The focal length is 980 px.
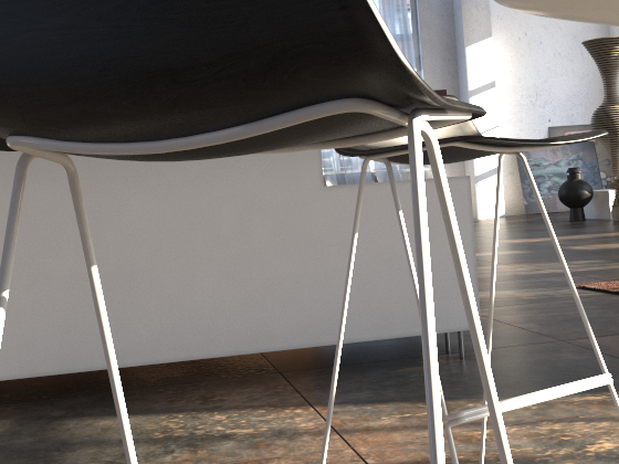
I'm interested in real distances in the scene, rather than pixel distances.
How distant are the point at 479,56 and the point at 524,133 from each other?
4.97ft

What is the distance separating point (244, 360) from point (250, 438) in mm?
1230

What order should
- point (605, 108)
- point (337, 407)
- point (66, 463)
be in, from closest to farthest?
1. point (66, 463)
2. point (337, 407)
3. point (605, 108)

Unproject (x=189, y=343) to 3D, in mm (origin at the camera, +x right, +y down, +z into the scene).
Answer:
(-403, 372, 3320)

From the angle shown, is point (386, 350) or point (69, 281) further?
point (386, 350)

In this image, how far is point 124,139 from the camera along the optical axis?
712 millimetres

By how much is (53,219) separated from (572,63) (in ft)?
45.4

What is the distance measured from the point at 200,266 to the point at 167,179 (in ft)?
1.03

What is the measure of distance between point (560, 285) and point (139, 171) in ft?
10.2

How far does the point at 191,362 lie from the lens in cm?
392

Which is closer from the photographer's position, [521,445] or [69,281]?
[521,445]

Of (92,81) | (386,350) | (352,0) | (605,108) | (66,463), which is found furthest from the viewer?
(605,108)

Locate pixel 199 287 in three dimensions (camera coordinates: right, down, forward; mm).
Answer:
(-370, 187, 3320)

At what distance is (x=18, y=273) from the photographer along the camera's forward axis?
3.21 m

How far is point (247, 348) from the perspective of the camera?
336cm

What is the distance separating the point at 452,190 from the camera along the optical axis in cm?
348

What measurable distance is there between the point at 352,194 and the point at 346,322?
1.45ft

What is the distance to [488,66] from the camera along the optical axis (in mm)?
15102

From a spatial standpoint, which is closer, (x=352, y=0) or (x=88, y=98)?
(x=352, y=0)

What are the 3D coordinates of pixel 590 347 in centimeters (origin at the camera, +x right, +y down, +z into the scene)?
(103, 42, 358)

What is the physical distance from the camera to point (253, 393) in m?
3.22

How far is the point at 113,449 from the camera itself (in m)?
2.64

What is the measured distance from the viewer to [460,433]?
8.28 feet
